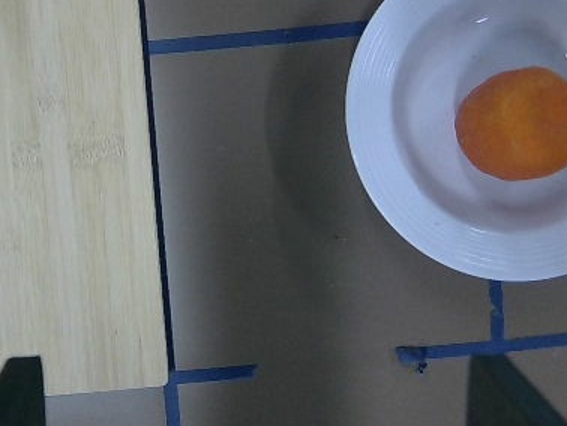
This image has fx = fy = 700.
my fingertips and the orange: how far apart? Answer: 338 millimeters
